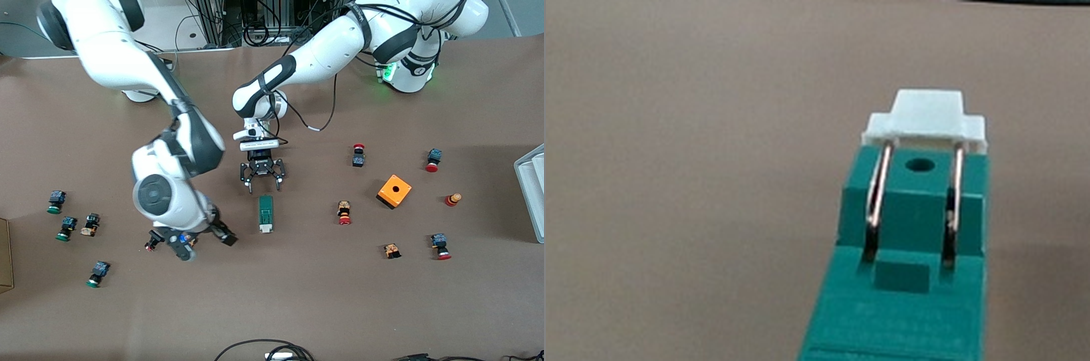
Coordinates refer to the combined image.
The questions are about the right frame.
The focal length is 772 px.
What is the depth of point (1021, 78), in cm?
43.0
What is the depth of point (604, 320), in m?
0.235
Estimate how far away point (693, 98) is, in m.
0.388
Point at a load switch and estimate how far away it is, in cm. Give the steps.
Pixel: (890, 344)
Edges: (814, 310), (983, 318)
Size in the image = sqrt((983 - 814)^2 + (318 - 310)^2) = 169 px
Physical size ≈ 4.2 cm
Depth = focal length * physical size / size in the image = 772 * 4.2 / 169 = 19.2 cm
